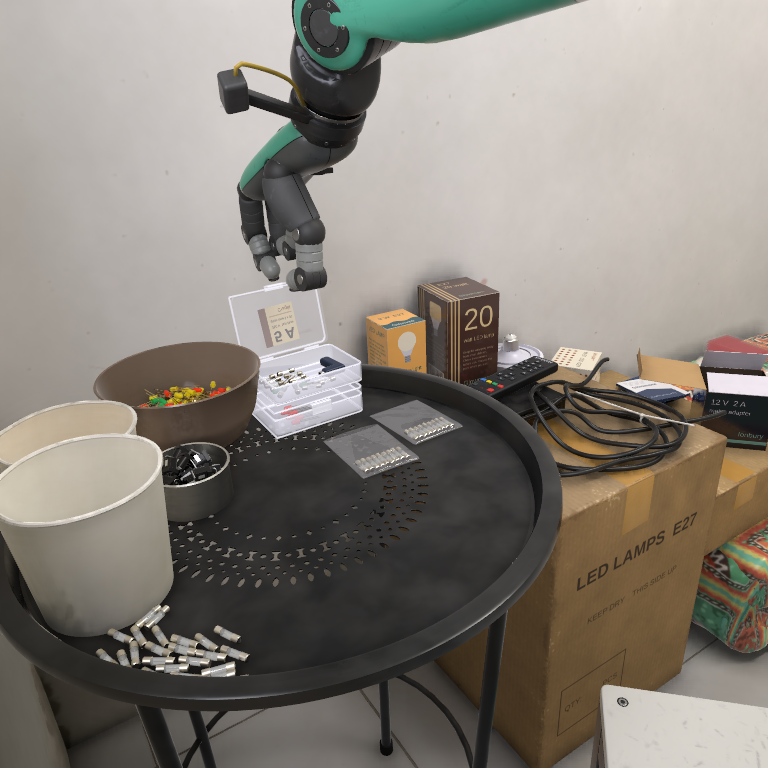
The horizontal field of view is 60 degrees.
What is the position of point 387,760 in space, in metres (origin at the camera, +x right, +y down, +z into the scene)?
(0.005, 0.534, 0.937)

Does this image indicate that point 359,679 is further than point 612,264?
No

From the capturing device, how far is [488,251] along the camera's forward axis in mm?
1087

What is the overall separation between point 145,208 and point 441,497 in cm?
50.1

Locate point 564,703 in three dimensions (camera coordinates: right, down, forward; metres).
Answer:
(0.238, 0.421, 0.872)

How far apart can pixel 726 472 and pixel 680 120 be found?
2.183ft

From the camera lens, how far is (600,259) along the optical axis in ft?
4.074

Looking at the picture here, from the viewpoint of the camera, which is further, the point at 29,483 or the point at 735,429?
the point at 735,429

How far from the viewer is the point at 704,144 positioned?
4.236 ft

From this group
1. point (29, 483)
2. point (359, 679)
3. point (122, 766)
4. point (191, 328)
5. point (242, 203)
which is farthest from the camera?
point (122, 766)

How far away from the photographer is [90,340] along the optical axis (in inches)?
31.41

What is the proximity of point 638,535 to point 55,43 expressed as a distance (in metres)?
0.862

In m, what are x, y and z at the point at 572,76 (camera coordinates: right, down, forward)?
(0.302, -0.492, 1.058)

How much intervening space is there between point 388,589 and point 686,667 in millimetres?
827

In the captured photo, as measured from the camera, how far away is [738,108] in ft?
4.297

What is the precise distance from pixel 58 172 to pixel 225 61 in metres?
0.230

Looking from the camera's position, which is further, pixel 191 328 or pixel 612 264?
pixel 612 264

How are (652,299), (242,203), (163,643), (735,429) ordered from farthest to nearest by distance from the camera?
(652,299), (735,429), (242,203), (163,643)

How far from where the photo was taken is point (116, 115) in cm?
73.2

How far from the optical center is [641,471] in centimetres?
80.2

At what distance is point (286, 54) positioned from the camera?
2.651 ft

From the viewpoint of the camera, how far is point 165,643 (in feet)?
1.374

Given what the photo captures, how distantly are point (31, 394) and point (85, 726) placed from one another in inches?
20.99
